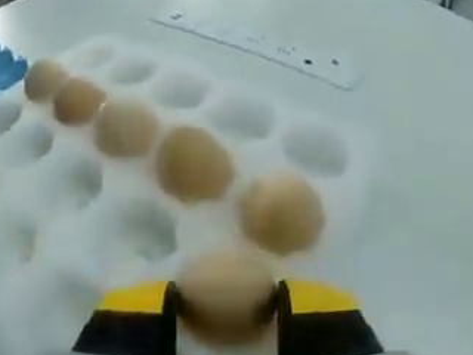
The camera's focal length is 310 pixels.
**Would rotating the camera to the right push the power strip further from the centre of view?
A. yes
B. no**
B

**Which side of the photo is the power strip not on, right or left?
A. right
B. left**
B

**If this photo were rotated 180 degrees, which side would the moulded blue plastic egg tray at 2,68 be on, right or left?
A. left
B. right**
B

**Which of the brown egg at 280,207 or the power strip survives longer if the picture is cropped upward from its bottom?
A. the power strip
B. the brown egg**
A

